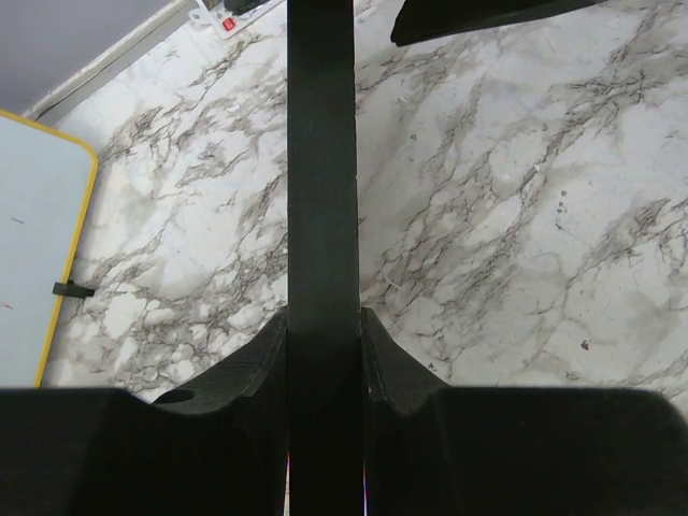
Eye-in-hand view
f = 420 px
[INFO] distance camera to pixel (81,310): 48.3 centimetres.
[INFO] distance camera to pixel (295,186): 11.9 centimetres.
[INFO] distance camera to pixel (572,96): 44.4 centimetres.
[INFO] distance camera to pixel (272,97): 48.3 centimetres.
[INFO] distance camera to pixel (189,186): 48.3 centimetres.
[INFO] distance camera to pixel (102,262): 48.6 centimetres.
